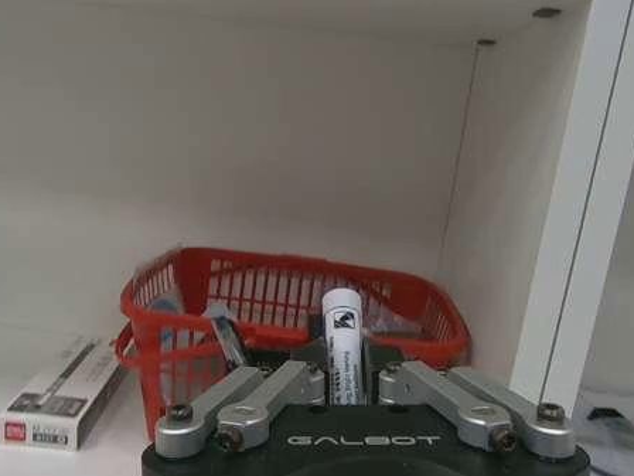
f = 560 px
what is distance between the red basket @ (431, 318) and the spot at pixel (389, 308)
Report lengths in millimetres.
Around 53 mm
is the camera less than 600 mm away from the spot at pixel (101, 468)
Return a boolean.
True
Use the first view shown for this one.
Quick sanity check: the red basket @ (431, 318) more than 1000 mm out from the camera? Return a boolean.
False
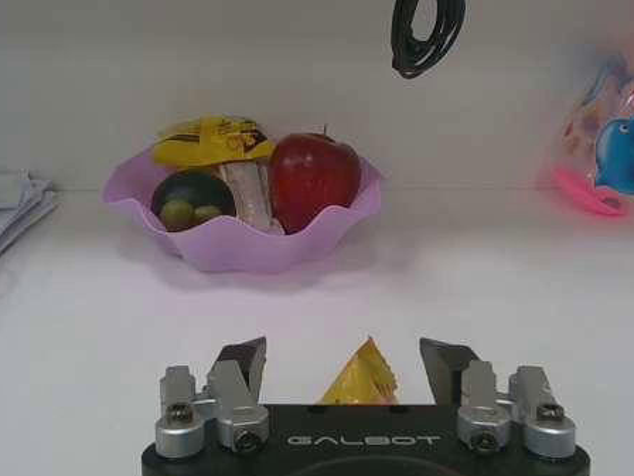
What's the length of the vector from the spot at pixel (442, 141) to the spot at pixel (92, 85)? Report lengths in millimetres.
Around 338 mm
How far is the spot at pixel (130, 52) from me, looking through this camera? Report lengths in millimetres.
Around 489 mm
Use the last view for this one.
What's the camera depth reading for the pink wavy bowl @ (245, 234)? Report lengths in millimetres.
Around 364 mm
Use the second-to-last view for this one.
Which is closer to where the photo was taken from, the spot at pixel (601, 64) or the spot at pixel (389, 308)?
The spot at pixel (601, 64)
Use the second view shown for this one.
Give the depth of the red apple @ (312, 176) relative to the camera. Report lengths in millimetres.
Around 429 mm
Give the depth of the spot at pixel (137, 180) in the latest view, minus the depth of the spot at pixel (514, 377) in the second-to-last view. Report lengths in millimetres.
144 mm
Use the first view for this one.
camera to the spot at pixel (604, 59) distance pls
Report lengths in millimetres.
Around 266 mm
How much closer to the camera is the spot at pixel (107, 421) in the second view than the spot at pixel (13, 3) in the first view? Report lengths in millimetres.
221 mm
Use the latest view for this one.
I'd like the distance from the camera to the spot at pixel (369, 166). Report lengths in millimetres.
Around 461 mm
